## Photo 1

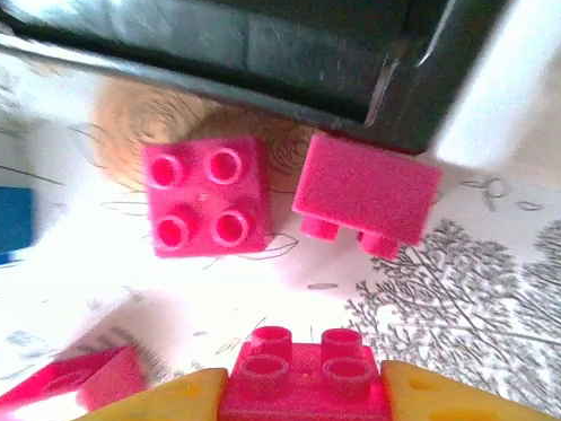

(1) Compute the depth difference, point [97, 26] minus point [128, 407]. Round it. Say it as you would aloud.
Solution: one inch
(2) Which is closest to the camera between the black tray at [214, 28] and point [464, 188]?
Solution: the black tray at [214, 28]
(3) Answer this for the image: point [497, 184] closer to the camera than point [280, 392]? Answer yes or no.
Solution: no
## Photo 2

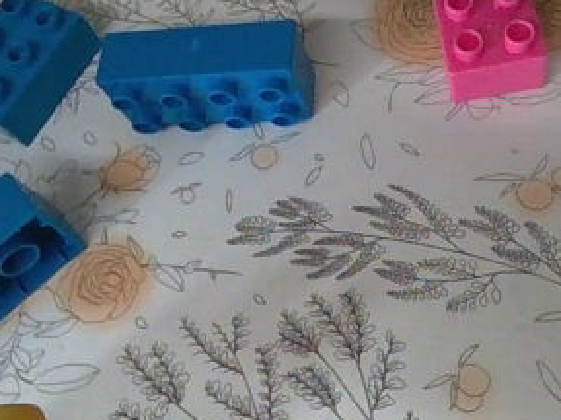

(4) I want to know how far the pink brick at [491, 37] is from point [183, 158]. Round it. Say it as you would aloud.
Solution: four inches
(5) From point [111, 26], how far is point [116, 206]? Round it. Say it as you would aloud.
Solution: three inches
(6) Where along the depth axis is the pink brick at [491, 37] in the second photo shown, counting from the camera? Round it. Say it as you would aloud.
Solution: nine inches
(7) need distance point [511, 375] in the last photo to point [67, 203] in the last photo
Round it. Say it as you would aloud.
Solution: six inches
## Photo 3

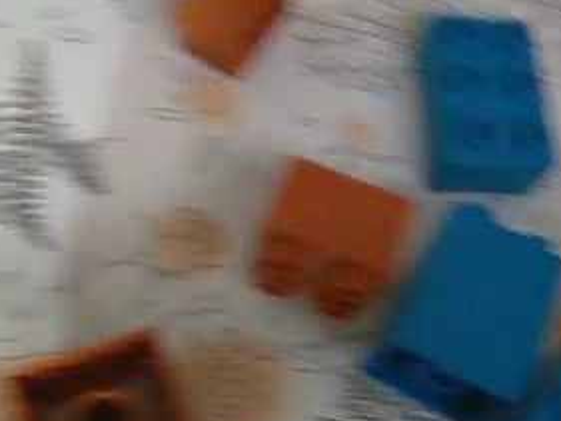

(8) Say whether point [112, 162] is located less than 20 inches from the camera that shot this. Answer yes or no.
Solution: yes
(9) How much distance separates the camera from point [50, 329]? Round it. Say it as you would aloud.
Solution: seven inches
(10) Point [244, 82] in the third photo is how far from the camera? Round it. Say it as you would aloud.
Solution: nine inches
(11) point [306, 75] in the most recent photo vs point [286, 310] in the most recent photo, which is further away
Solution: point [306, 75] in the most recent photo
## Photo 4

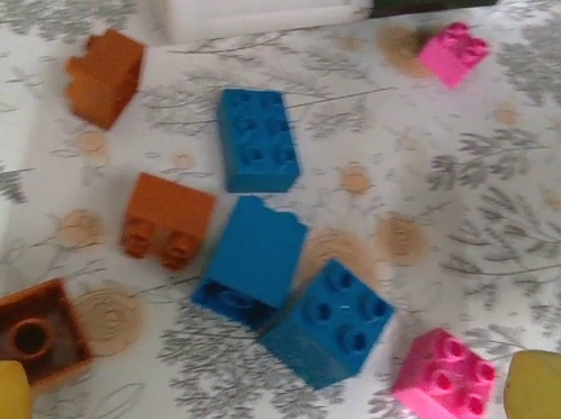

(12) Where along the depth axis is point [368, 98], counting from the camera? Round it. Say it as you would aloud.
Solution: twelve inches
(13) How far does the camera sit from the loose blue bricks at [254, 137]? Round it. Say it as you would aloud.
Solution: nine inches
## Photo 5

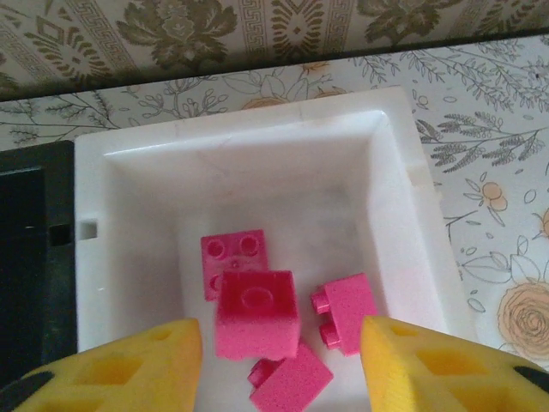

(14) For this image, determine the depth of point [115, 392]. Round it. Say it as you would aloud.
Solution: two inches
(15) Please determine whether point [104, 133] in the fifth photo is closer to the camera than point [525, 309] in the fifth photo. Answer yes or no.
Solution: yes
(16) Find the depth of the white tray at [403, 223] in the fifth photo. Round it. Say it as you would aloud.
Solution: five inches
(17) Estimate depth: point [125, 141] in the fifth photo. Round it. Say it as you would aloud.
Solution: five inches
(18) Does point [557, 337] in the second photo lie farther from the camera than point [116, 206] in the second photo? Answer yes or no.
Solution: no
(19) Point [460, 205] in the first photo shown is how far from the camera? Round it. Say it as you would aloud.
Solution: five inches
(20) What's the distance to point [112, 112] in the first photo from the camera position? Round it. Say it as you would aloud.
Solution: six inches
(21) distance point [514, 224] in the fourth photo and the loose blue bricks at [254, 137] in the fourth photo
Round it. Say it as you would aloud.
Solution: six inches
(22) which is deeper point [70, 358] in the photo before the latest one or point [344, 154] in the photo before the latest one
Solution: point [344, 154] in the photo before the latest one
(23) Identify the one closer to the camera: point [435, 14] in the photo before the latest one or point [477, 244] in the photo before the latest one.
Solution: point [477, 244] in the photo before the latest one
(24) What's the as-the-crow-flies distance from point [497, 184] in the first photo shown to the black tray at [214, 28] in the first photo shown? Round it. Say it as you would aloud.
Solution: four inches
